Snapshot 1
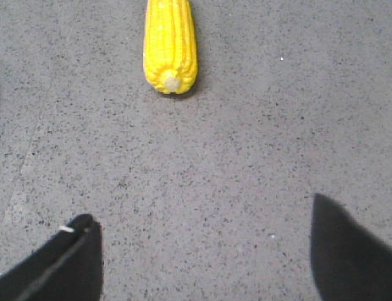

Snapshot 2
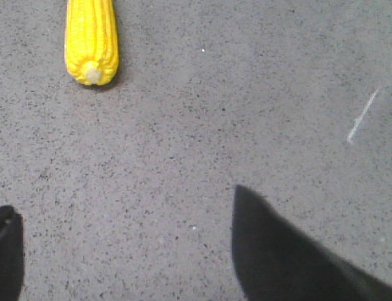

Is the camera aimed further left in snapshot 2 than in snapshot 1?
no
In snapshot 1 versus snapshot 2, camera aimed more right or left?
left
